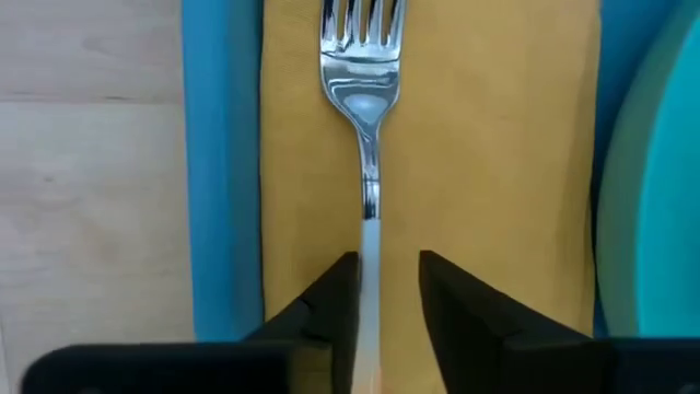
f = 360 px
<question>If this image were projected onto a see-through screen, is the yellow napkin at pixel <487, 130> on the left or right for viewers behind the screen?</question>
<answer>left</answer>
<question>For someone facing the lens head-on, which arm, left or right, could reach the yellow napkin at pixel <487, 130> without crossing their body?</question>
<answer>left</answer>
